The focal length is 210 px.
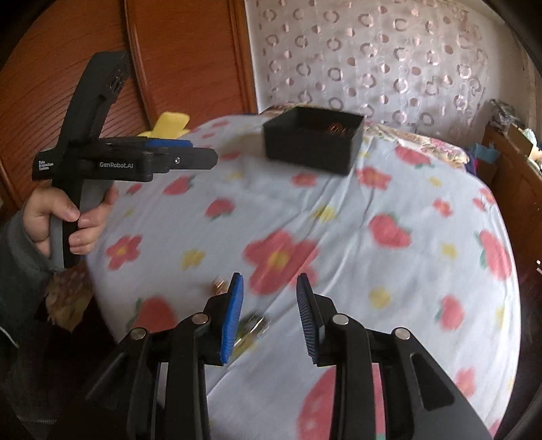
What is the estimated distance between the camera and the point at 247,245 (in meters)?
0.193

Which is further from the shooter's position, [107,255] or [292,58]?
[292,58]

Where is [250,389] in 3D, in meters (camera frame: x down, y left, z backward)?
(0.106, 0.013, -0.106)

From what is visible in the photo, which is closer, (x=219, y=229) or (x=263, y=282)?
(x=263, y=282)

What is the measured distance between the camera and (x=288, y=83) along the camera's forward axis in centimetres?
181.6

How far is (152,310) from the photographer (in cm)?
15.0

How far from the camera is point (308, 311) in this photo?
3.39 inches

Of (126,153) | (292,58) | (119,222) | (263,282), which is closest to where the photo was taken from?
(126,153)

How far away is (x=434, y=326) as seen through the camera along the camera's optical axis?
114 mm

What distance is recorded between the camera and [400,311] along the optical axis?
131 millimetres

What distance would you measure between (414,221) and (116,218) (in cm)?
39.1

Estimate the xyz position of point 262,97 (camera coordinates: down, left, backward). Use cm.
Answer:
(-151.5, 9.3, -206.4)

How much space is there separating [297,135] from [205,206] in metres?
0.146

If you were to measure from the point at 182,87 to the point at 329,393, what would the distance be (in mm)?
1160

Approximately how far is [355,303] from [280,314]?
5.8cm

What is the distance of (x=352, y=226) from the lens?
7.74 inches

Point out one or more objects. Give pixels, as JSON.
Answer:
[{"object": "wooden wardrobe", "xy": [152, 51]}]

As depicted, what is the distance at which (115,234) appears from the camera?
0.223m
